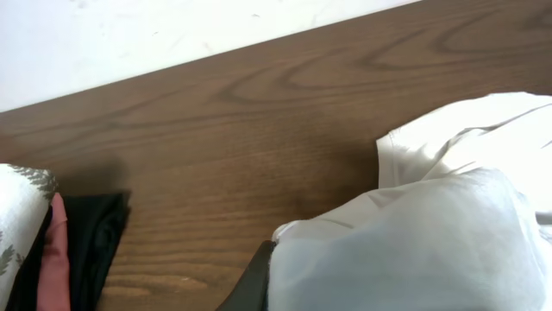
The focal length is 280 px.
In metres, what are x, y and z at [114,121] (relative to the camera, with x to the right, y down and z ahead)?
(-0.250, -0.053, 0.425)

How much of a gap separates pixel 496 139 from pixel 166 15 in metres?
0.425

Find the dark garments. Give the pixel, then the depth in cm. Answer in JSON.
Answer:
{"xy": [95, 233], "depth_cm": 28.7}

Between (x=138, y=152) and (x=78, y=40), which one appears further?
(x=78, y=40)

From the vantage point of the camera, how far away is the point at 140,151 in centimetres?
37.6

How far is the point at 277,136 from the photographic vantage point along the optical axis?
13.16 inches

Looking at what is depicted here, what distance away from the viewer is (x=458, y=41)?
34.6 cm

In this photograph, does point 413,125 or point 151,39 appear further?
point 151,39

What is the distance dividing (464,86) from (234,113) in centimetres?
27.4

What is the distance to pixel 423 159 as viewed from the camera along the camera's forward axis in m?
0.262

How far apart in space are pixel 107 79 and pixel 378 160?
462 millimetres

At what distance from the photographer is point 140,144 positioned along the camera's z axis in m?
0.383

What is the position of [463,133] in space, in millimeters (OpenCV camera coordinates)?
(175, -22, 263)

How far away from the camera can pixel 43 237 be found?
0.840 ft

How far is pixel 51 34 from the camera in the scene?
1.335 feet

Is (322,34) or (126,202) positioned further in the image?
(322,34)

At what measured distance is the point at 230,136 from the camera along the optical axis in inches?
13.86

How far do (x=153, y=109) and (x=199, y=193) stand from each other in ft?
0.587
